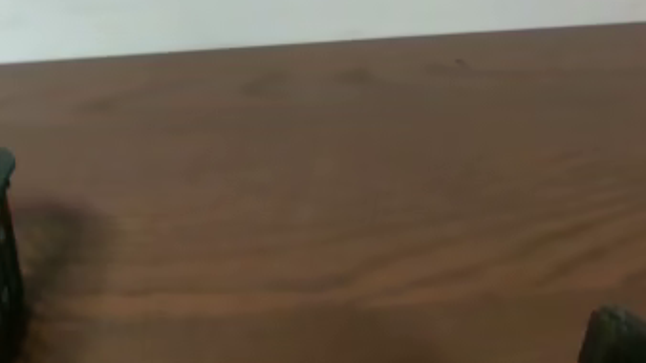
From the camera's point of view, which is nearer: point x=239, y=352 or point x=182, y=214?
Answer:
Point x=239, y=352
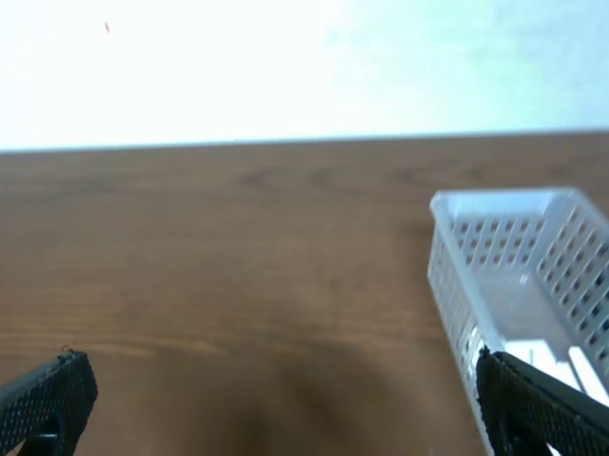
From the camera's point of view, which is nearer: point x=187, y=314 or point x=107, y=212?
Answer:
Point x=187, y=314
